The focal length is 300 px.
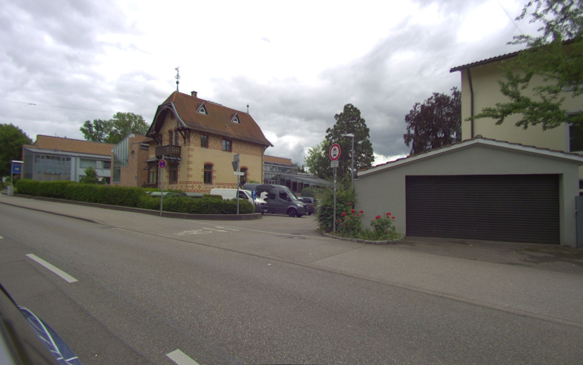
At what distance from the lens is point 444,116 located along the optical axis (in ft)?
155

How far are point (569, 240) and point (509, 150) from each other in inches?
114

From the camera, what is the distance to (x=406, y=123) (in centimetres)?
5339

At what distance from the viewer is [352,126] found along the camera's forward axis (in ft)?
221

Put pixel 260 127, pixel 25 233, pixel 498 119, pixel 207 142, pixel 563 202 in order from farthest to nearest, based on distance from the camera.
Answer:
1. pixel 260 127
2. pixel 207 142
3. pixel 498 119
4. pixel 563 202
5. pixel 25 233

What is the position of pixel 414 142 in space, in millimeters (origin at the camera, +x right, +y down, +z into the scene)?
(19961, -5880, 47587)

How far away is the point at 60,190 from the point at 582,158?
3198 cm

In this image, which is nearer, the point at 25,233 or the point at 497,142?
the point at 25,233

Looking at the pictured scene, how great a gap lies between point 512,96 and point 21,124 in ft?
233

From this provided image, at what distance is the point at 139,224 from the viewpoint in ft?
36.1

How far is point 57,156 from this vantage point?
54.7 metres

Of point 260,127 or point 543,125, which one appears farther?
point 260,127

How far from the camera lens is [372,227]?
1050 cm

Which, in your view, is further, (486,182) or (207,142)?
(207,142)

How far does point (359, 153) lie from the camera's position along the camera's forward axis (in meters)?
64.0

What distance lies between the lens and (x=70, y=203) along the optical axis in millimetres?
18277

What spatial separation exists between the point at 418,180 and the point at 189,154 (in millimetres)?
23545

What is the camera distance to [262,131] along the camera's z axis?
1544 inches

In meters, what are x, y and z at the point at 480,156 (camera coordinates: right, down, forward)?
(6.05, -0.75, 9.48)

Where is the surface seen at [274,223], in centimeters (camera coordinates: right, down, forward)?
(-51, 171, 1273)

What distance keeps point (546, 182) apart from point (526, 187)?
1.68 ft

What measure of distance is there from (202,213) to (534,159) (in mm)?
12864

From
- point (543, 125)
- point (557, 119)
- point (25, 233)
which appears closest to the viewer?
point (25, 233)
